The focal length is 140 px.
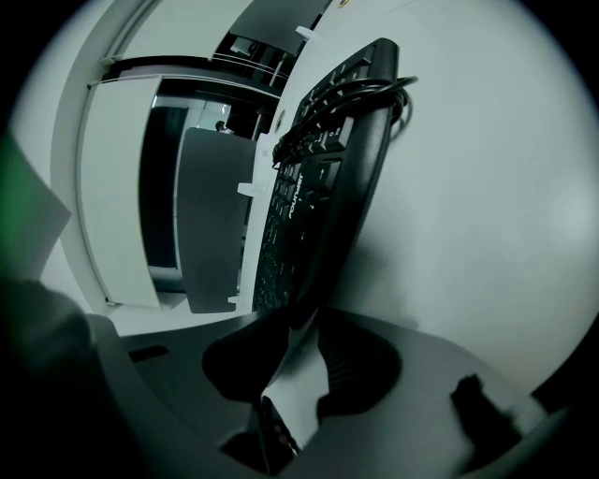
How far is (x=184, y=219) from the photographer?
38.0cm

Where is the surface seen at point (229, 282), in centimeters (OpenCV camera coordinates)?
(-32.2, 19.3, 57.3)

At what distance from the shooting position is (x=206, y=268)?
49.1 cm

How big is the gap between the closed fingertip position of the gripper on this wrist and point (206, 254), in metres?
0.506

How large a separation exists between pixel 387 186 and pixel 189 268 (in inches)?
25.15

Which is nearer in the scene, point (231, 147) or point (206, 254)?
point (231, 147)

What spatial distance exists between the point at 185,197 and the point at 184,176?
0.217ft

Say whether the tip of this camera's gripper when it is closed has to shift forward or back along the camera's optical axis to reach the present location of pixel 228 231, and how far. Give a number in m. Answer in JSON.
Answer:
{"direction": "forward", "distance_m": 0.368}

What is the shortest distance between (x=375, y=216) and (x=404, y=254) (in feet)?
0.092

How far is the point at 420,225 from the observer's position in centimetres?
5.6

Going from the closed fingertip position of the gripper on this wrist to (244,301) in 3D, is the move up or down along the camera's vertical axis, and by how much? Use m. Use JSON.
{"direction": "down", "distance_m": 0.196}

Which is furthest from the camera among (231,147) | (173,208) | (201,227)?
(173,208)

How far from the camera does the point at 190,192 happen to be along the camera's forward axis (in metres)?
0.355

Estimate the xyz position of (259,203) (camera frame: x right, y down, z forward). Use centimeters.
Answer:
(-11.7, -9.7, 37.4)

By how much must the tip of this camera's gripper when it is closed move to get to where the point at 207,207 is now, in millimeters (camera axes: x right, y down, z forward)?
(-301, -155, 295)

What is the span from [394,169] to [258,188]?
352 millimetres

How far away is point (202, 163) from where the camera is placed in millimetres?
337

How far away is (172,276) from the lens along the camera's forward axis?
36.52 inches

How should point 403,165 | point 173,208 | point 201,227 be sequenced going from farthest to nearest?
point 173,208 → point 201,227 → point 403,165

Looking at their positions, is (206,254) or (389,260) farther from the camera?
(206,254)

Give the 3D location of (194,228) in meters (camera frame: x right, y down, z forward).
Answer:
(-0.365, -0.034, 0.409)

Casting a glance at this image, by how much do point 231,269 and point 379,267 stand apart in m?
0.599

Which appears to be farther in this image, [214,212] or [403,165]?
[214,212]

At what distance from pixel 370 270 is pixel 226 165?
18.51 inches

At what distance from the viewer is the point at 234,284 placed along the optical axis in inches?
23.30

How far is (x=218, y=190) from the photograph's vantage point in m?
0.396

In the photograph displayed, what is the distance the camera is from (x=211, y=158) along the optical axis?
343mm
